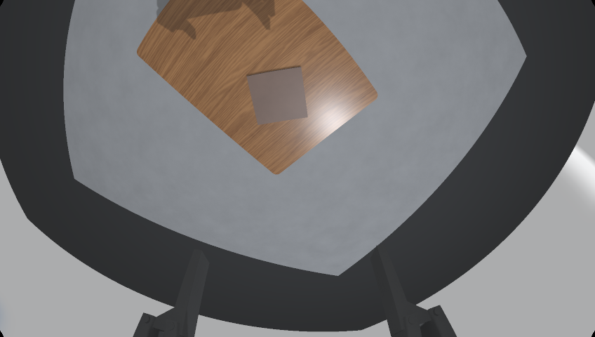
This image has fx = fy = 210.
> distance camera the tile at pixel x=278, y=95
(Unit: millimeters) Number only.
326
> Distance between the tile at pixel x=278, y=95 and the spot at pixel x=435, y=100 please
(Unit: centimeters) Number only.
30.4
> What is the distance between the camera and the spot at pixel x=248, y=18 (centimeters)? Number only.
25.6
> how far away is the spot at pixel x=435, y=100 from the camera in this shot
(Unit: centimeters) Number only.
33.9
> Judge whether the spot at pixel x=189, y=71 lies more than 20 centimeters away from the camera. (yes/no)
Yes
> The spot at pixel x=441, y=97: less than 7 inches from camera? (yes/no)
No
